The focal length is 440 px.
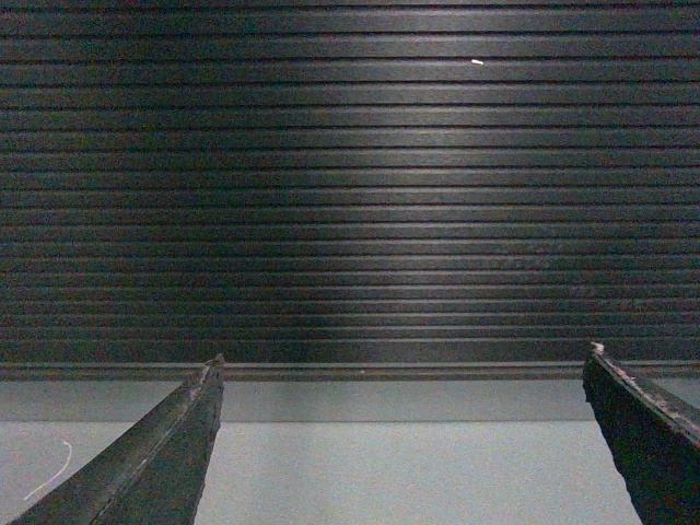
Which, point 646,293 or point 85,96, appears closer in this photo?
point 85,96

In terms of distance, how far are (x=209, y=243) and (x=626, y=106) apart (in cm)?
49.2

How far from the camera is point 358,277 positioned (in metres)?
0.56

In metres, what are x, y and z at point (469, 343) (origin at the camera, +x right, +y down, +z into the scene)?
(0.154, 0.101, 0.609)

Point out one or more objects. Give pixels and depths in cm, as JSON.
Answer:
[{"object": "small white fleck", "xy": [477, 61], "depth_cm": 44.2}]

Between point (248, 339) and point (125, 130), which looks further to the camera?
point (248, 339)

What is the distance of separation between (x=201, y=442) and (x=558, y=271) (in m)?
0.55

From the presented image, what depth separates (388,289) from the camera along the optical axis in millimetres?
569

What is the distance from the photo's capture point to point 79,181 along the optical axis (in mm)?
496

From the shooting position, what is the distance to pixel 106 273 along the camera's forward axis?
1.820 feet

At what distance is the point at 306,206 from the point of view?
51.4cm

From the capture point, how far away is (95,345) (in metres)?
0.60

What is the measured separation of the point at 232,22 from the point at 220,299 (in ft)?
1.05

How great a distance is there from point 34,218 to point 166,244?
0.16 metres

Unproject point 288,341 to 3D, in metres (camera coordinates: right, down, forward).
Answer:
(-0.097, 0.097, 0.603)

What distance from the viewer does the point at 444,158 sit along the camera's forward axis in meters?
0.49

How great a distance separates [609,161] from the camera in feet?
1.60
